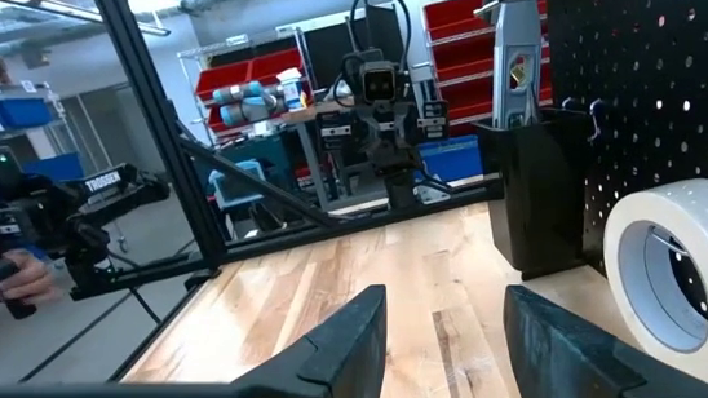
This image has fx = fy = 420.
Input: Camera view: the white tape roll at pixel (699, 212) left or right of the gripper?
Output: Right
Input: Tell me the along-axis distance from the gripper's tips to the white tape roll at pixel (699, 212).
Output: About 10.6 cm
